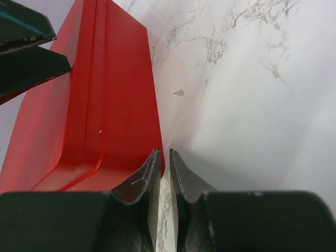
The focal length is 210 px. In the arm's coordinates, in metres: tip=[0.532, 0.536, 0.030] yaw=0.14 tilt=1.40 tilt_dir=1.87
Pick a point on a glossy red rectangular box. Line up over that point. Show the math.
Glossy red rectangular box: pixel (105, 105)
Going straight down, the gripper lands at: (164, 155)
Error right in the picture ~ -0.016 m
Error up in the picture ~ 0.030 m
Picture right, in the arm's axes = (cos(yaw), sin(yaw)) = (cos(0.14), sin(0.14)) = (0.990, 0.140)
Picture up, in the arm's axes = (-sin(yaw), cos(yaw)) = (-0.140, 0.990)
Move = error right * picture right + error up * picture up = -0.016 * (0.990, 0.140) + 0.030 * (-0.140, 0.990) = (-0.020, 0.027) m
New position = tip + move = (0.532, 0.536) + (-0.020, 0.027) = (0.512, 0.563) m
Length of the move = sqrt((-0.020)**2 + 0.027**2) = 0.034 m
Lined up before moving (within 0.02 m)? 0.034 >= 0.02, so no
